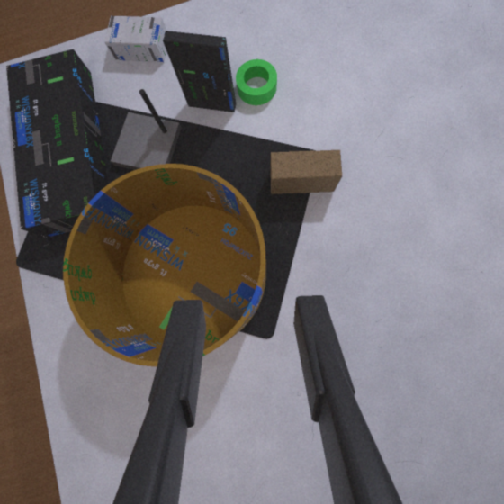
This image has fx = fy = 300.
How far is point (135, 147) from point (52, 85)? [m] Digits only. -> 0.12
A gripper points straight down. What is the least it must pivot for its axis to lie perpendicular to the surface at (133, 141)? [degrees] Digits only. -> 0
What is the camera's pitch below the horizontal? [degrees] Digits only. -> 79
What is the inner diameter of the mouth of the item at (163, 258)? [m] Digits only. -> 0.16
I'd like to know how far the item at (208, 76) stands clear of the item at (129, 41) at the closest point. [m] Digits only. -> 0.07
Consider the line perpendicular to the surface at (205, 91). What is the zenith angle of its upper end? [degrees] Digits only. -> 90
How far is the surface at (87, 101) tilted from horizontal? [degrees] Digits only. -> 90
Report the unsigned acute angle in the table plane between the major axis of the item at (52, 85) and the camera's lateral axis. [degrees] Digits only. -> 76
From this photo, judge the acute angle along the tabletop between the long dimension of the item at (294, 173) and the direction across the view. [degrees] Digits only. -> 1
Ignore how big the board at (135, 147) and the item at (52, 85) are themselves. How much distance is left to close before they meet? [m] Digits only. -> 0.01
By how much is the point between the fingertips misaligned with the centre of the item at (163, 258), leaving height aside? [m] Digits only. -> 0.09
